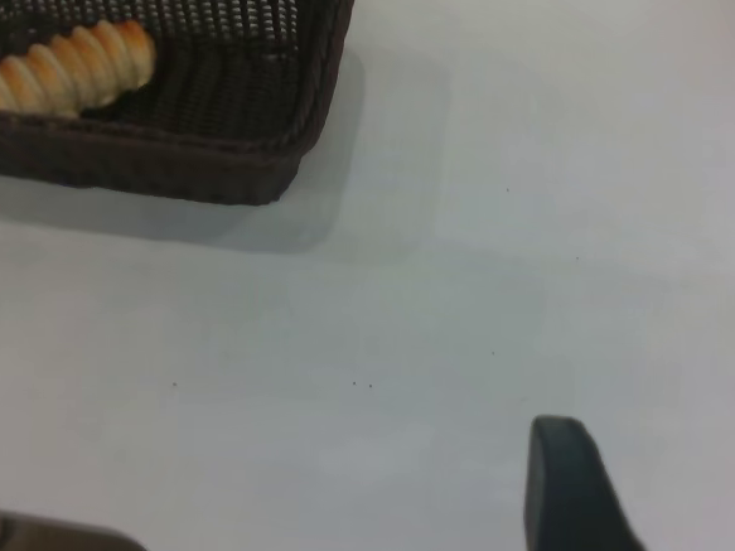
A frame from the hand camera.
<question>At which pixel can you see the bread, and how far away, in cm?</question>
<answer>[71, 67], 49.6 centimeters</answer>
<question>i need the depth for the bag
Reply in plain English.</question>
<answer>The camera can't see the bag from here.</answer>
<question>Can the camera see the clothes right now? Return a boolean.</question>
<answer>False</answer>
